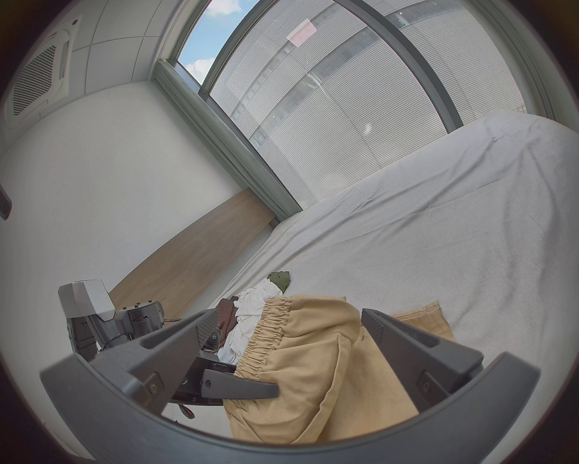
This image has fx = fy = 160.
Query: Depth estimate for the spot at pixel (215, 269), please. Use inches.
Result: 39.2 inches.
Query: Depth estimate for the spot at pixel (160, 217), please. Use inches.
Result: 35.4 inches.
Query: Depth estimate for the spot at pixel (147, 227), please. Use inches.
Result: 32.1 inches.
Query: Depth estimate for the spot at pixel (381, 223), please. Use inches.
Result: 17.2 inches.
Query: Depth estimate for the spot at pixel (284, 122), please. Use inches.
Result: 44.3 inches.
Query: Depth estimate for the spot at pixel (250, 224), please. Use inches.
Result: 52.1 inches.
